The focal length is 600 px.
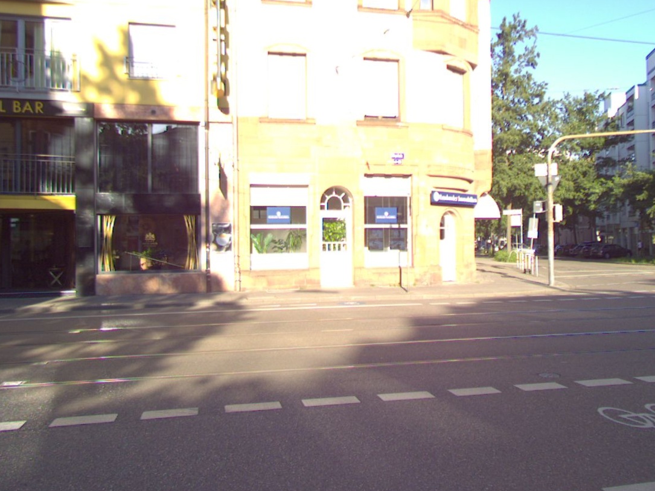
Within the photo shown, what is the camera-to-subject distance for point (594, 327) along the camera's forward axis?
991 centimetres

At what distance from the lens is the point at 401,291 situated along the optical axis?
58.5ft

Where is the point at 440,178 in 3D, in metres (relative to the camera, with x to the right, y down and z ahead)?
(3.71, -2.12, 19.42)

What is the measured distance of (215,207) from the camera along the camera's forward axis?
17.8 metres

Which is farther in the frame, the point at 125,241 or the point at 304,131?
the point at 125,241

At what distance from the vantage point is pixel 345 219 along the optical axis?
19.1 metres

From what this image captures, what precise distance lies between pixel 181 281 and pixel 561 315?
10593 millimetres

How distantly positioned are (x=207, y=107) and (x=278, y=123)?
2123mm

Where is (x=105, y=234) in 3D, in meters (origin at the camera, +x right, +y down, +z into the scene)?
(-7.55, -0.39, 20.84)

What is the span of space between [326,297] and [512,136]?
36.7 metres

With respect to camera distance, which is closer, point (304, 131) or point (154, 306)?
point (154, 306)

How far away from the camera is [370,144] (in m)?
18.7

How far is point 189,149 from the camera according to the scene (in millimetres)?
18011

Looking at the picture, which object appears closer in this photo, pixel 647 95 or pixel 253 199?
pixel 253 199

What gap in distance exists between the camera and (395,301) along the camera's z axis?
52.9 feet

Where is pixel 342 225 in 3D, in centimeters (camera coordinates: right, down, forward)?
(50, -64, 1959)

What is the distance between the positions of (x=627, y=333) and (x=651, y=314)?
2883 mm

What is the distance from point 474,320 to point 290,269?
8328 millimetres

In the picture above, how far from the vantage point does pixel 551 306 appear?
542 inches

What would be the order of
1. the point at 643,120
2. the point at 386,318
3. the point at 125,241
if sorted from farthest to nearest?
the point at 643,120 > the point at 125,241 > the point at 386,318

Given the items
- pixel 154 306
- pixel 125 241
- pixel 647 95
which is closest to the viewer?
pixel 154 306

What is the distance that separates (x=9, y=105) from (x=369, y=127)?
10.1m

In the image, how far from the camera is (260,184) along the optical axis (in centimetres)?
1812
